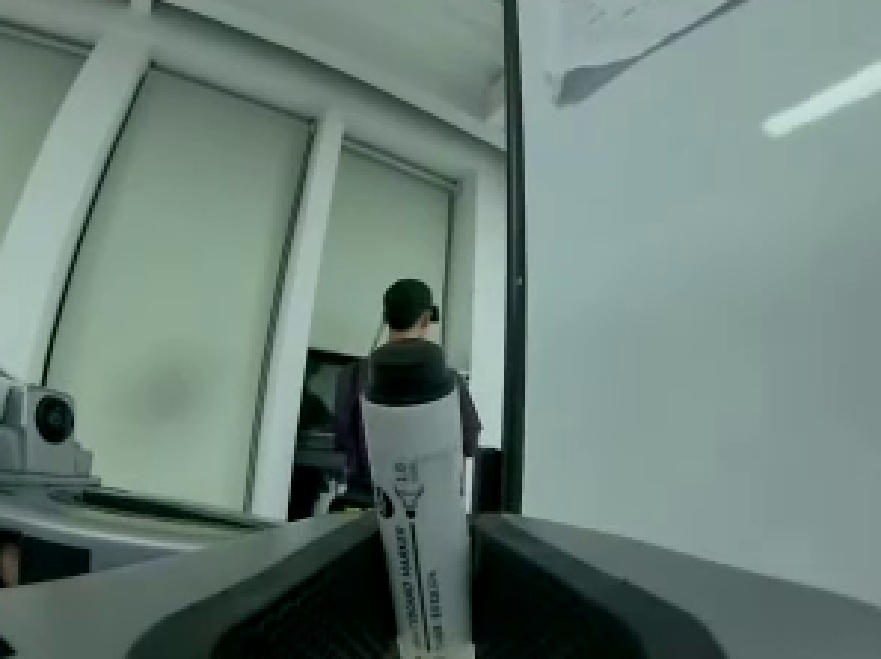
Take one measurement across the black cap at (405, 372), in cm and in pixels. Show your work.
Real span: about 1.7 cm
Endpoints: (369, 372), (449, 372)
Span in the image = 449 - 369 = 80 px
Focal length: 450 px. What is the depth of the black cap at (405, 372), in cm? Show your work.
Distance = focal length * real span / span in the image = 450 * 1.7 / 80 = 9.6 cm
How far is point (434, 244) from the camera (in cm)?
206.1
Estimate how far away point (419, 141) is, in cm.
190.3
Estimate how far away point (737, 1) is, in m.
0.133
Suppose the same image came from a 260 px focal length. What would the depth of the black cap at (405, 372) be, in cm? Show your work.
Distance = focal length * real span / span in the image = 260 * 1.7 / 80 = 5.5 cm
